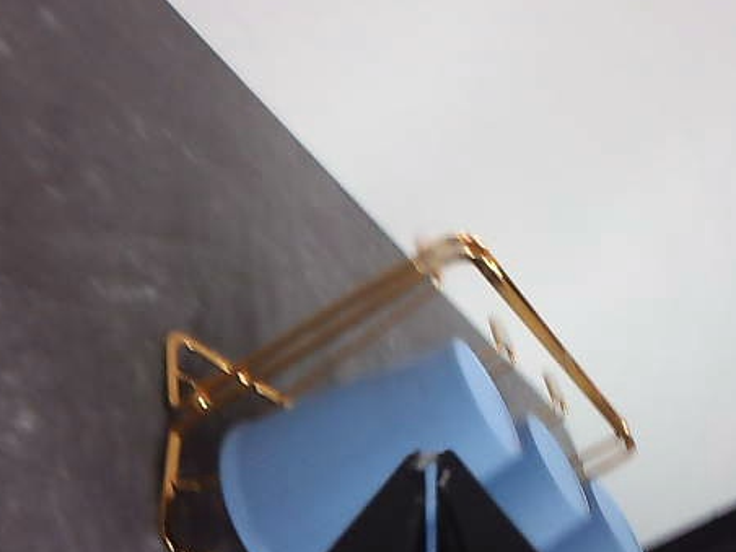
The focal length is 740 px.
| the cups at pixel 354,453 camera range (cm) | 29.8 |
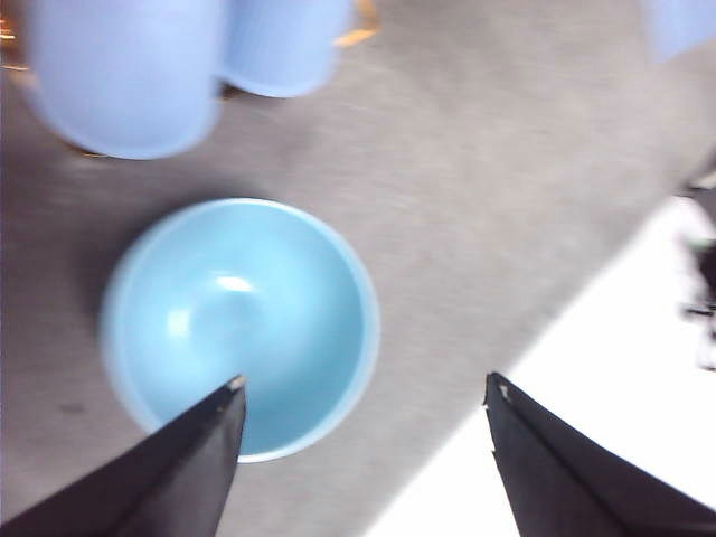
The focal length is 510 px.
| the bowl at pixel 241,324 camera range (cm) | 28.3 |
